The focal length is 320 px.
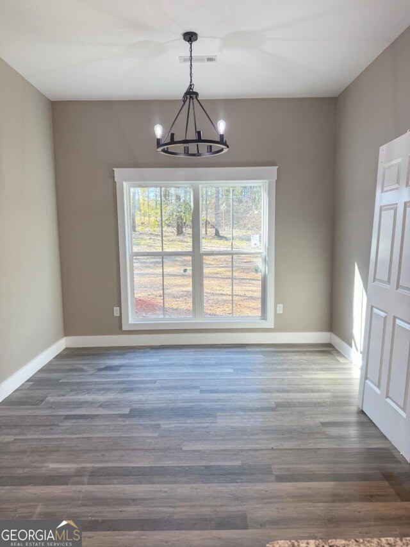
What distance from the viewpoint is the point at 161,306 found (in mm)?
4184

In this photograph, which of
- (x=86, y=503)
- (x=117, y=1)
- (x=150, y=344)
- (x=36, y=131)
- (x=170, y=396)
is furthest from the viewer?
(x=150, y=344)

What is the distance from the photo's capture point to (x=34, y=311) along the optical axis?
134 inches

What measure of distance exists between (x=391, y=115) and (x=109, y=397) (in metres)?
3.45

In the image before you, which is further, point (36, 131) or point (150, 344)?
point (150, 344)

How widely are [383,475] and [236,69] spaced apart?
11.4ft

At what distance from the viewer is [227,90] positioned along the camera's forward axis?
358 cm

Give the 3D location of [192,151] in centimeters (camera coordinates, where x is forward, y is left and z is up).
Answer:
(385, 15, 146)

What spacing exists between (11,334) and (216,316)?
2.29 metres

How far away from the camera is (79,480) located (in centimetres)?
188

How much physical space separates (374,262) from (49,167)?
356 centimetres

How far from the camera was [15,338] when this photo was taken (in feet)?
10.0

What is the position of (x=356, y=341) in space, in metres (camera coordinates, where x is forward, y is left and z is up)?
(3.43, -1.62, -0.73)

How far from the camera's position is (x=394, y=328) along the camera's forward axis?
2.25 meters

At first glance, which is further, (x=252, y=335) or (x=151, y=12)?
(x=252, y=335)

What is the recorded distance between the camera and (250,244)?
4094mm

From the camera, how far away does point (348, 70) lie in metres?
3.17

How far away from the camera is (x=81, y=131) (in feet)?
12.6

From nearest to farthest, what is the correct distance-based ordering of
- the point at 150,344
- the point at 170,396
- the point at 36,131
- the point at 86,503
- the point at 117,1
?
the point at 86,503 < the point at 117,1 < the point at 170,396 < the point at 36,131 < the point at 150,344

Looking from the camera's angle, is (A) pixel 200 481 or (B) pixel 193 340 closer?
(A) pixel 200 481

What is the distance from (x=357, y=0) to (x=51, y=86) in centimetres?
295

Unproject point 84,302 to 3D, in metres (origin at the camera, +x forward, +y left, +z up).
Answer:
(4.05, 1.53, -0.36)

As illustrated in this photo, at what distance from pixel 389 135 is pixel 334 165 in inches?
44.5
